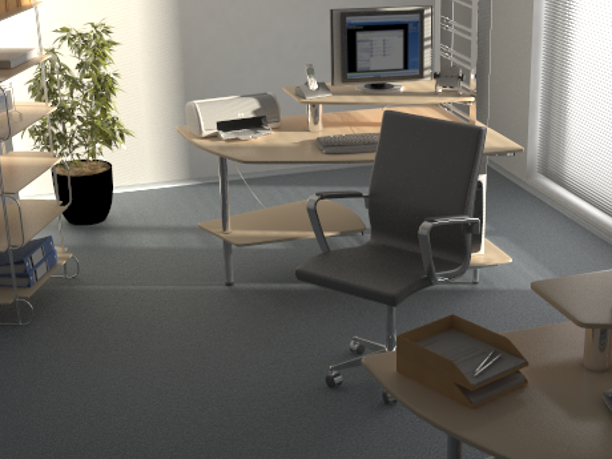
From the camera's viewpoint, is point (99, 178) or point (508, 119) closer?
point (99, 178)

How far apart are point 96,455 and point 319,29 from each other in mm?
3767

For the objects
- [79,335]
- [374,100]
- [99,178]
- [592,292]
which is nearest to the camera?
[592,292]

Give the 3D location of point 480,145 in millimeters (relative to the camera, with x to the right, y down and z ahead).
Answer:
(702, -337, 4706)

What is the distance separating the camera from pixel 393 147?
4936mm

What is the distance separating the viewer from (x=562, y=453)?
9.62ft

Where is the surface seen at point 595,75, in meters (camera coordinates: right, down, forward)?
(1.61, -0.86, 6.47)

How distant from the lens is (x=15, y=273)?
18.5ft

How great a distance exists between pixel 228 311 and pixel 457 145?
1512 millimetres

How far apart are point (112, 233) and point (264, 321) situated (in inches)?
60.0

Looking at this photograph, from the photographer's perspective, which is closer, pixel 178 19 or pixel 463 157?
pixel 463 157

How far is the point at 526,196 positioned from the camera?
7160 mm

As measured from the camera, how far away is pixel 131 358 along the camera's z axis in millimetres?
5210

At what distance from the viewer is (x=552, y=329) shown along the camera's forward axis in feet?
11.9

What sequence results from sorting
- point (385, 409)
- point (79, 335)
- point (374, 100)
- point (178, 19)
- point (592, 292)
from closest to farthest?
point (592, 292), point (385, 409), point (79, 335), point (374, 100), point (178, 19)

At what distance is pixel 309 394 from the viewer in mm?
4836

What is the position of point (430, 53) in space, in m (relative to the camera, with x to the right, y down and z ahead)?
(0.63, -0.89, 5.96)

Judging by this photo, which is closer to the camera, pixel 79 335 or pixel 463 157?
pixel 463 157

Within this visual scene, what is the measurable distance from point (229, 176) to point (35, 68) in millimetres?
1329

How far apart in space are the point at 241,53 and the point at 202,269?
1.77 meters

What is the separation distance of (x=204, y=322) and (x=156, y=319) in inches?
9.0

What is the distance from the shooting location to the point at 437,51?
625cm

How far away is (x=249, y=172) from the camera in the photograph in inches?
301
